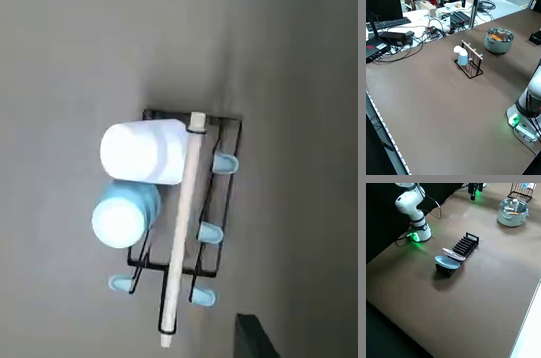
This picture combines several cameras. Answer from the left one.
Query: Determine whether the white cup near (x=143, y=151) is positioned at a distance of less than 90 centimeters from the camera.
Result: yes
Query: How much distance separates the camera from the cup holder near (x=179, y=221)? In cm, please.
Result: approx. 41.7 centimeters
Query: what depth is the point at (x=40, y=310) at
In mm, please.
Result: approx. 621 millimeters
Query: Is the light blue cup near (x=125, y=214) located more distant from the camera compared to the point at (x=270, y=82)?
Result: no
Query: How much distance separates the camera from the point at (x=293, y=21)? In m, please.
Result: approx. 0.543 meters
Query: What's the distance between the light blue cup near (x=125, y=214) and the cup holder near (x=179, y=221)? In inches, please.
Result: approx. 2.2 inches
